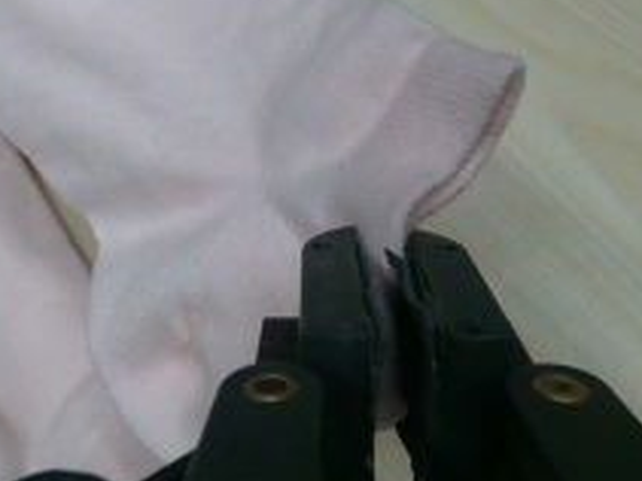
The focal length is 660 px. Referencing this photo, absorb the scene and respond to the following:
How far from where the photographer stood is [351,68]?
0.119 metres

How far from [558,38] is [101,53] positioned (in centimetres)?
12.9

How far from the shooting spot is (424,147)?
104 mm

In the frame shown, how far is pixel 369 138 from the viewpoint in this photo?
112 mm

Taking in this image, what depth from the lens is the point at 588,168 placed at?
18.3 centimetres

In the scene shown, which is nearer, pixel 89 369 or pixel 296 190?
pixel 296 190

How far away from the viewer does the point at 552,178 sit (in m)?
0.183

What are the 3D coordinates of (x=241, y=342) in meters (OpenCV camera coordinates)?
(-0.013, 0.016, 0.106)

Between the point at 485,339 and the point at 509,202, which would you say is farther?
the point at 509,202

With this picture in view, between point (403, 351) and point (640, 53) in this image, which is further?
point (640, 53)

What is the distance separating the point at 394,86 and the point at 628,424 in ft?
0.221

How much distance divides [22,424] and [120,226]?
6.4 centimetres

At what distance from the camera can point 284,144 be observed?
0.405 ft

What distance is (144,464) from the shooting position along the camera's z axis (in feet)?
0.518

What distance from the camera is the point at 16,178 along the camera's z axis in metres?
0.191

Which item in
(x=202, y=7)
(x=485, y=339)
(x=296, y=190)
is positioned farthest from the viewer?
(x=202, y=7)

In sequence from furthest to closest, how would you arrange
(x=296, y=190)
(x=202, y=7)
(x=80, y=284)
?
(x=80, y=284)
(x=202, y=7)
(x=296, y=190)

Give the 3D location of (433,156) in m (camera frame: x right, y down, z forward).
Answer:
(0.017, -0.013, 0.102)

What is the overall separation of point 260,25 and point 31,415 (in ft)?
0.372

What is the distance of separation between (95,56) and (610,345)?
0.484 feet

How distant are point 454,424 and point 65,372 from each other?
0.424ft

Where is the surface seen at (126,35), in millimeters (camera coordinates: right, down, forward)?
(-47, -50, 161)

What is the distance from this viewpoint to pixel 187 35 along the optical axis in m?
0.156
